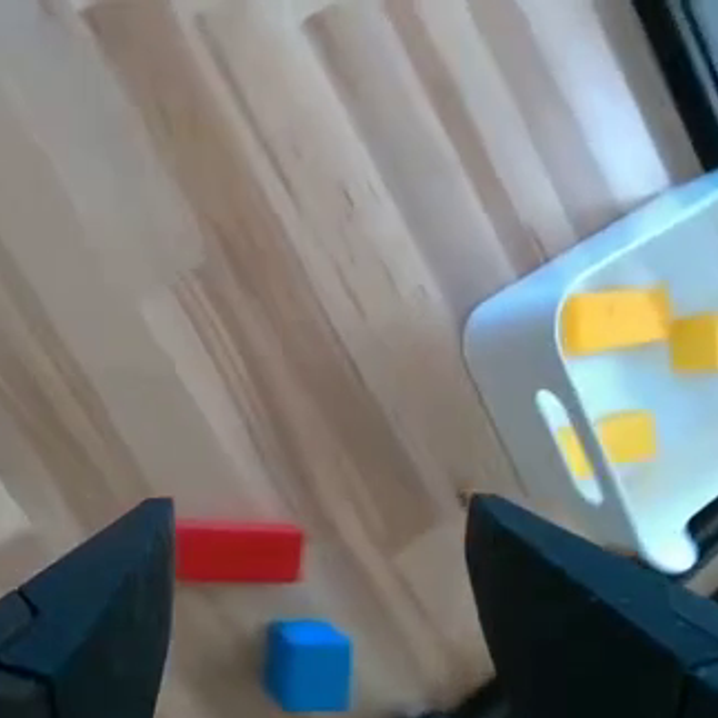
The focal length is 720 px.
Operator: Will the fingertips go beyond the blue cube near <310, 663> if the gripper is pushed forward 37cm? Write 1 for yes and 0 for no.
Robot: 1
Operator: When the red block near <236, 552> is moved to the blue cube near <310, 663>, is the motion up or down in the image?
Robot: down
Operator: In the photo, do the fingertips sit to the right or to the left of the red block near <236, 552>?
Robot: right
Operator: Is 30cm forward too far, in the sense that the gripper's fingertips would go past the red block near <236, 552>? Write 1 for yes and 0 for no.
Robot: 1
